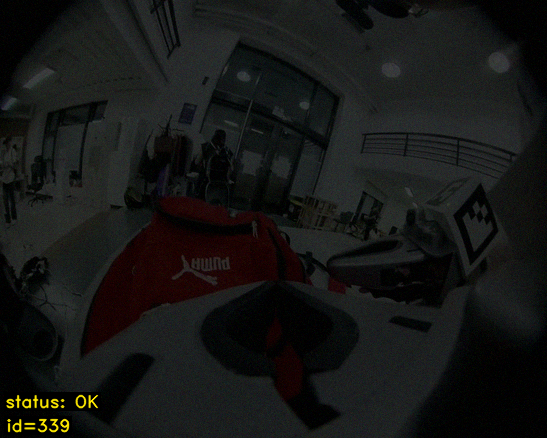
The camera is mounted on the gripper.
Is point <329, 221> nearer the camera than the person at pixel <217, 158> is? No.
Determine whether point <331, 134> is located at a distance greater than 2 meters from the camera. Yes.
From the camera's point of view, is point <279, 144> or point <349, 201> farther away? point <349, 201>
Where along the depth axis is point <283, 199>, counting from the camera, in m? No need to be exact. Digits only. 3.7
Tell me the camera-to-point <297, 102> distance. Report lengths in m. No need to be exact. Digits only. 2.8
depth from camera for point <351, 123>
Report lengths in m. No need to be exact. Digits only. 3.2
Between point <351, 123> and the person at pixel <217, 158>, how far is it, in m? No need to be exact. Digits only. 4.4
